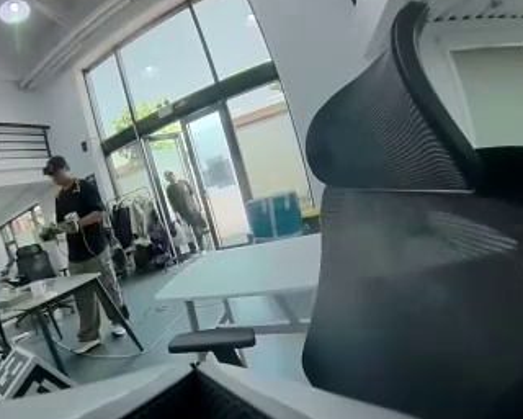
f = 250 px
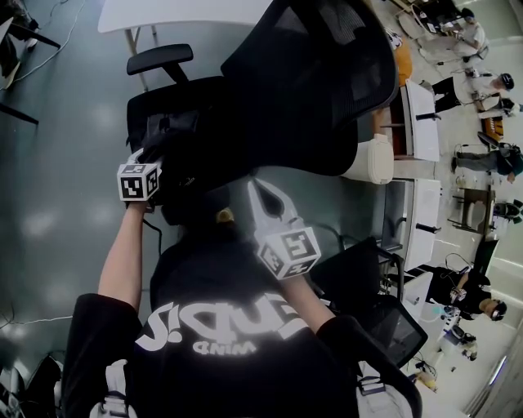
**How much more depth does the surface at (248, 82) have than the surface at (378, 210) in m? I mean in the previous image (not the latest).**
3.3 metres

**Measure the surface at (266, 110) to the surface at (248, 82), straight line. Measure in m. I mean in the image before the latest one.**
0.5 metres

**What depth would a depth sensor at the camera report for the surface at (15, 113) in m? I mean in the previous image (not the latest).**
3.3 metres

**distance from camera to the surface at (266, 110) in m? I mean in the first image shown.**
3.7 metres

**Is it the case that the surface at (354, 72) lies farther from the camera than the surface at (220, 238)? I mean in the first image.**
no

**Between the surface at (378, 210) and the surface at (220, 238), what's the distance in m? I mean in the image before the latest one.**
3.9 metres

